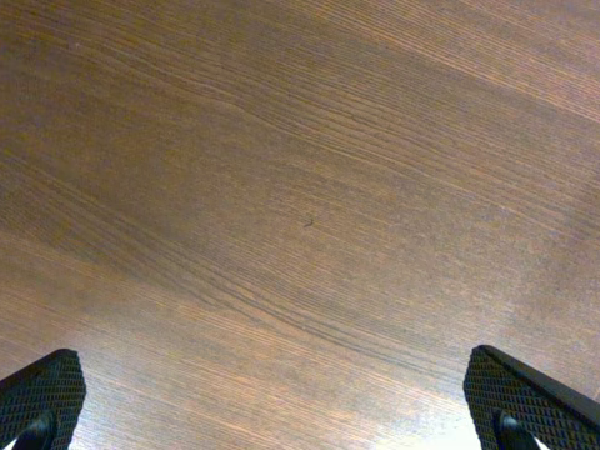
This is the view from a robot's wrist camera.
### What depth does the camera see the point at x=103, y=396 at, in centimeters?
36.6 cm

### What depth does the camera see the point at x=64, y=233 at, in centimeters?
36.1 cm

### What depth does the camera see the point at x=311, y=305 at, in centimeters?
37.0 cm

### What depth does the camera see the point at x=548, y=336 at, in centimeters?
37.8 cm

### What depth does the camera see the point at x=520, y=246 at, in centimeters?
37.5 cm

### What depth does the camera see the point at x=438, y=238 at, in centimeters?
37.3 cm

